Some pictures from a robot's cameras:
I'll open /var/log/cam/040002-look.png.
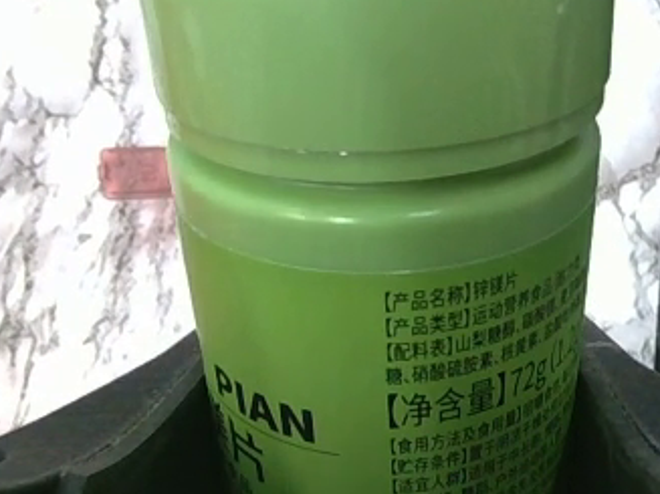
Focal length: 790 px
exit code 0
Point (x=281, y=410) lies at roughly 0.09 meters from the camera.
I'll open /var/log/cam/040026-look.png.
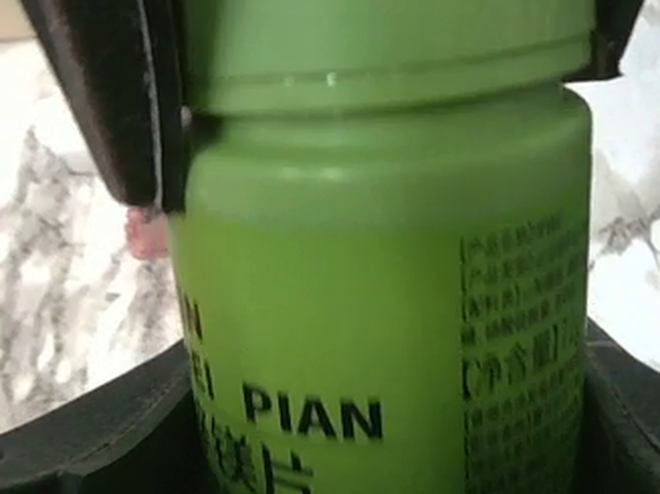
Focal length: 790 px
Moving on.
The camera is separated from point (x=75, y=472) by 0.07 meters.
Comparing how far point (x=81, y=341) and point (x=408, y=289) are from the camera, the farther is point (x=81, y=341).
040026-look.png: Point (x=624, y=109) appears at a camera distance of 0.38 meters.
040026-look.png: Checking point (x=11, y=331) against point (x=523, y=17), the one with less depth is point (x=523, y=17).
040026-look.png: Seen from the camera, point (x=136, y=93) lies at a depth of 0.07 meters.
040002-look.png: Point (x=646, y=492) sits 0.07 meters from the camera.
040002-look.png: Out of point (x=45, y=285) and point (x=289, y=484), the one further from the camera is point (x=45, y=285).
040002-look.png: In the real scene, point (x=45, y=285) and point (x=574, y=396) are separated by 0.34 meters, point to point.
